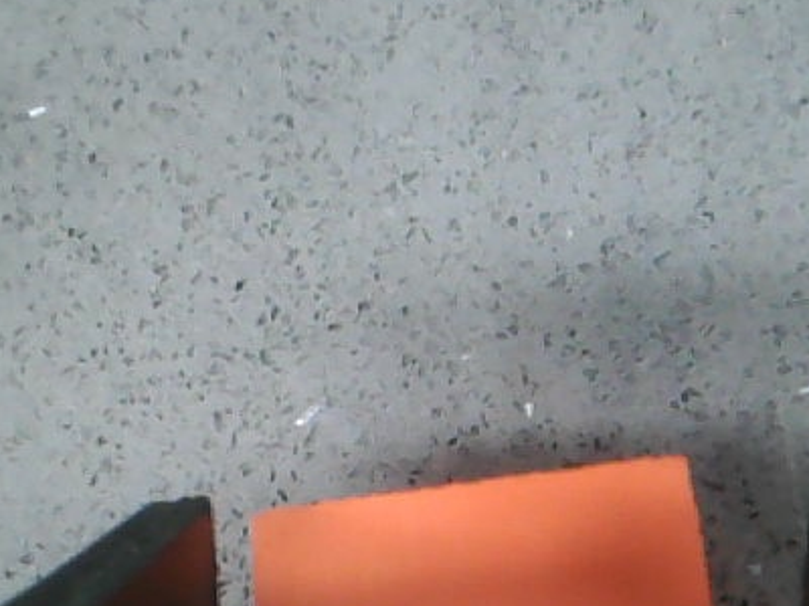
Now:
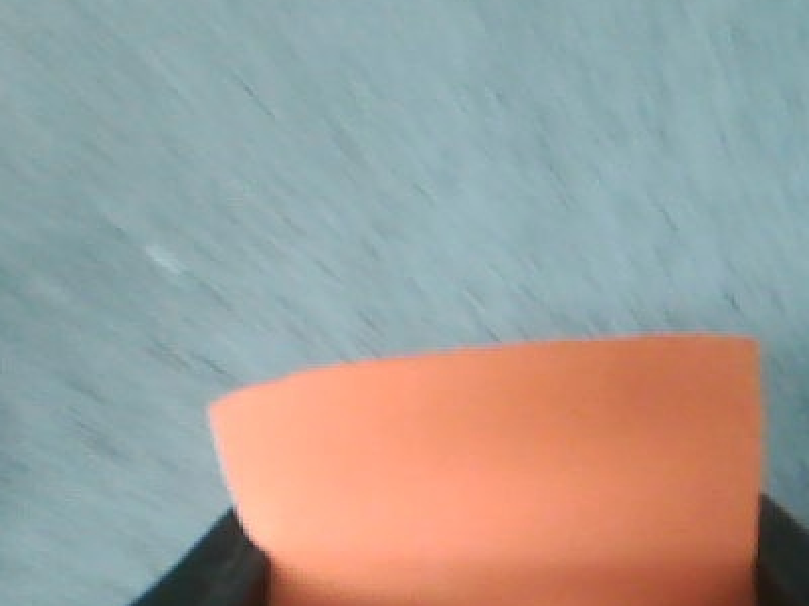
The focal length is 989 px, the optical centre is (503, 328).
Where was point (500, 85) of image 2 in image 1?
out of view
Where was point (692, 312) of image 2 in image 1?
[657, 224]
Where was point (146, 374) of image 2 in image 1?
[1, 245]
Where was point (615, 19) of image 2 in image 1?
out of view
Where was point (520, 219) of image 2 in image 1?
[466, 98]
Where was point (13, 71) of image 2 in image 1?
out of view
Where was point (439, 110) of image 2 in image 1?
out of view
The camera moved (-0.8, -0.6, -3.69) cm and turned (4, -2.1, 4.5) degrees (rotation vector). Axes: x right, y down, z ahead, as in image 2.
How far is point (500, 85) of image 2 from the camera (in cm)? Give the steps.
Same point in image 1: out of view, so can't triangulate
Estimated depth ≈ 27.4 cm
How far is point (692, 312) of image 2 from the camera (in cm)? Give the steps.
Same point in image 1: (657, 224)
Lens distortion: small
With the camera's turn undone = (657, 224) rotated by (-4, 2.1, -4.5) degrees = (687, 280)
Shift in y = 280 - 312 = -32 px
Pixels from centre = 280 - 328 = -48 px
Depth = (focal length × move down - pixels from centre × move ahead) / shift = (989 × (-0.6) - (-48) × (-3.69)) / (-32) = (-593.4 - 177.12) / (-32) = -770.52 / (-32) = 24.1 cm
